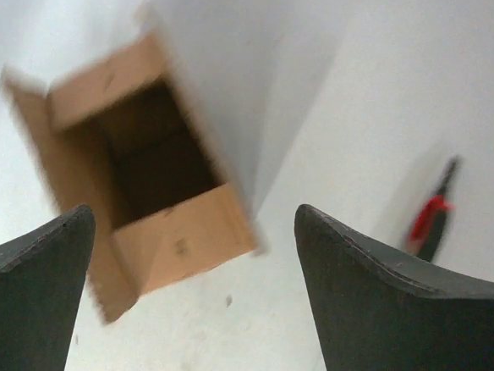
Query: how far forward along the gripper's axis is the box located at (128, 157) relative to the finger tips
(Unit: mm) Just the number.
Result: 173
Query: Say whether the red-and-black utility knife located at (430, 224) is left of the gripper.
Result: No.
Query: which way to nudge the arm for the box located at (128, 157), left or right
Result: left
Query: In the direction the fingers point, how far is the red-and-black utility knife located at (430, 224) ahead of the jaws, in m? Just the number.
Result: 0.088
